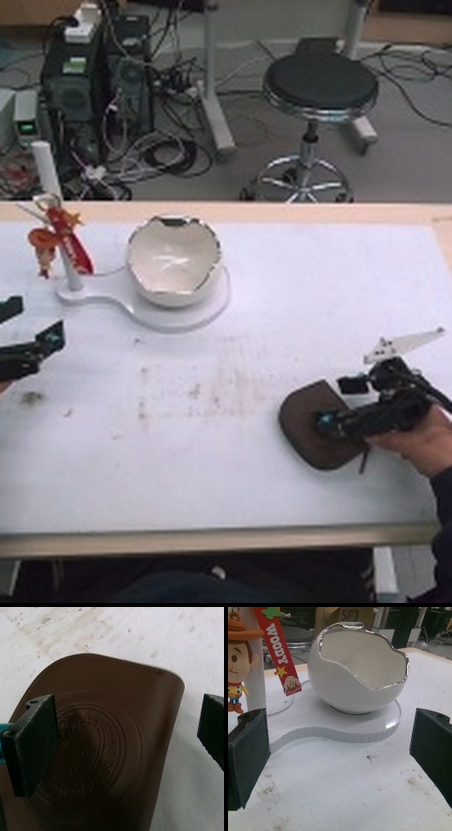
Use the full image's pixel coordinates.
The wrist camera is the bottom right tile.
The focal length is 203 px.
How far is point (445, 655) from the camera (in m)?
3.000
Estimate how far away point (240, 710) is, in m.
0.174
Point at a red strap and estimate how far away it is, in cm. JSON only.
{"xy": [280, 653], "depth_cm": 17.3}
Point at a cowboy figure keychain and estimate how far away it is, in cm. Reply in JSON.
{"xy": [233, 667], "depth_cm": 15.1}
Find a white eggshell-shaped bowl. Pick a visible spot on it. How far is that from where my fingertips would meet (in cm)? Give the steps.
Where the fingertips would meet: pixel (339, 732), depth ≈ 11.4 cm
White eggshell-shaped bowl: pixel (358, 667), depth ≈ 33.1 cm
Ahead = object depth − fingertip depth = 33.1 − 11.4 = 21.7 cm
Right of the fingertips ≈ 4.9 cm
Down from the fingertips ≈ -9.2 cm
Distance = √(ahead² + right² + down²) = √(21.7² + 4.9² + (-9.2)²) = 24.1 cm
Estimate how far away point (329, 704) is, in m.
0.279
